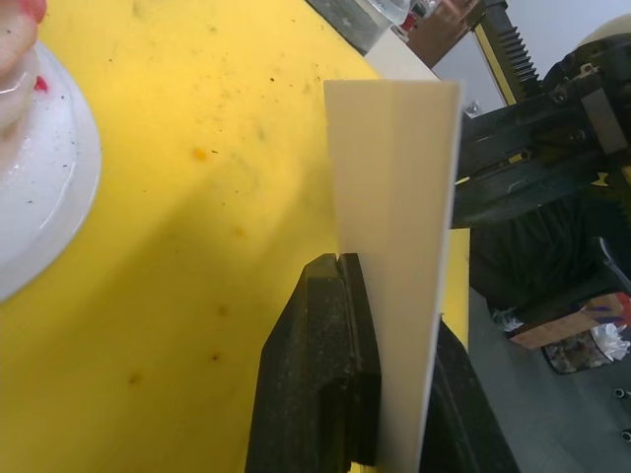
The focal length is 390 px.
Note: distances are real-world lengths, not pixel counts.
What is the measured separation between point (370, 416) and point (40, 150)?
0.349 ft

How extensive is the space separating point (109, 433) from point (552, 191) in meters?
0.14

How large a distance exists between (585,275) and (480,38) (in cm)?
96.9

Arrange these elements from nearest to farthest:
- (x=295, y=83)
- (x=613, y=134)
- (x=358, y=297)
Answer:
(x=358, y=297), (x=613, y=134), (x=295, y=83)

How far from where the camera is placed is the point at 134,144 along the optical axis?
0.14 meters

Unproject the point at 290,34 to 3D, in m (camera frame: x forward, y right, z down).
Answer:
(0.268, -0.018, -0.140)

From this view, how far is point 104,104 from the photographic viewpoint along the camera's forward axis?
138mm

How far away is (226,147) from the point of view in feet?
0.55

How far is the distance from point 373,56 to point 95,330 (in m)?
0.39

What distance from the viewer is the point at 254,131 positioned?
0.604 ft

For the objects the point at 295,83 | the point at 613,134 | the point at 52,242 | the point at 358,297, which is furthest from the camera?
the point at 295,83

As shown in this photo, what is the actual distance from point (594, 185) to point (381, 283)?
0.11 meters

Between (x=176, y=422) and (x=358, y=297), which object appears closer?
(x=358, y=297)

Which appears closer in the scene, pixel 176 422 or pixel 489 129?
pixel 176 422

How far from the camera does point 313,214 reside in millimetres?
178

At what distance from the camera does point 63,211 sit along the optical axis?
101 millimetres

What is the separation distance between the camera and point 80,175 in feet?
0.36

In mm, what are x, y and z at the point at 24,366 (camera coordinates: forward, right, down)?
(86, -65, 29)

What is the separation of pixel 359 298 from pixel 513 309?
3.548 feet

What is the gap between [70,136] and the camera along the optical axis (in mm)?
113

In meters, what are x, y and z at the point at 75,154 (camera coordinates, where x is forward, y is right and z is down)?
(0.111, -0.069, -0.024)

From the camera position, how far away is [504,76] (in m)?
0.15

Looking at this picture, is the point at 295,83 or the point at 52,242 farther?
the point at 295,83
